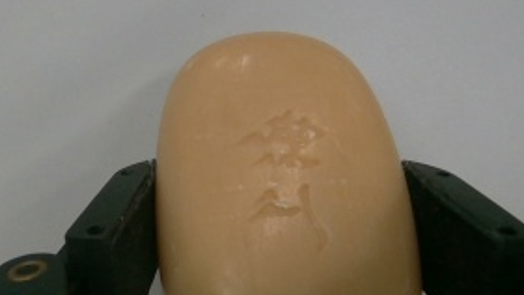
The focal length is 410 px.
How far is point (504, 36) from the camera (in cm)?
15.2
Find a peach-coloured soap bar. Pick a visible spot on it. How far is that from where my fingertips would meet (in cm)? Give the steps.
Where the fingertips would meet: pixel (271, 193), depth ~ 11.4 cm
Peach-coloured soap bar: pixel (289, 273), depth ~ 7.2 cm
Ahead = object depth - fingertip depth = 7.2 - 11.4 = -4.2 cm
Right of the fingertips ~ 0.0 cm
Down from the fingertips ~ 1.2 cm
Straight-line distance = sqrt(ahead**2 + right**2 + down**2) = sqrt((-4.2)**2 + 0.0**2 + 1.2**2) = 4.4 cm
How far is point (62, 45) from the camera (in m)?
0.149
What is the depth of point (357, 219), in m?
0.077
